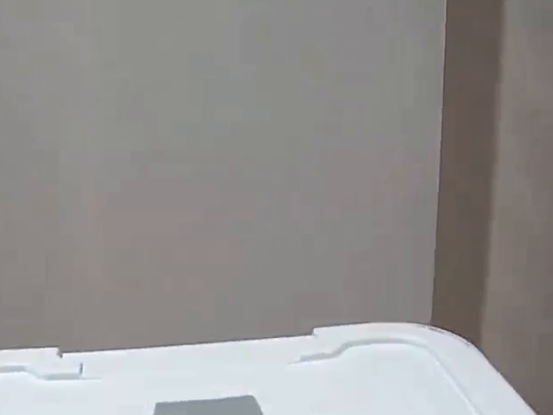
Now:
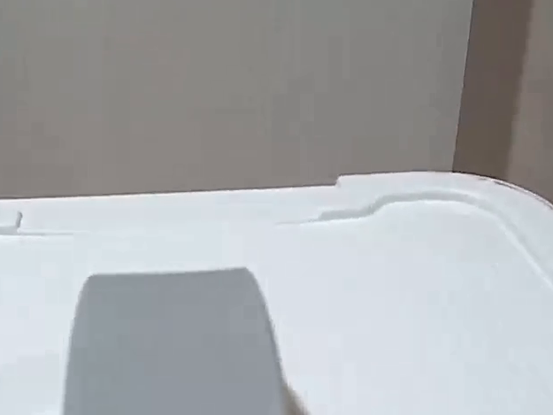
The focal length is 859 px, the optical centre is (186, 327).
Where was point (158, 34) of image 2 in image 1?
[157, 194]
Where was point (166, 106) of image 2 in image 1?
[165, 257]
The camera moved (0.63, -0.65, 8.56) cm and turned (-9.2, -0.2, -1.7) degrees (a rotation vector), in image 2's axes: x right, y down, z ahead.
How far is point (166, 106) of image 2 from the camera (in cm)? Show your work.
Match in image 1: (165, 257)
Lens distortion: small
Without the rotation = (165, 257) rotated by (9.2, 0.2, 1.7) degrees = (172, 115)
Shift in y = 115 − 106 = 9 px, too small to triangulate
Depth by eye ≈ 121.8 cm
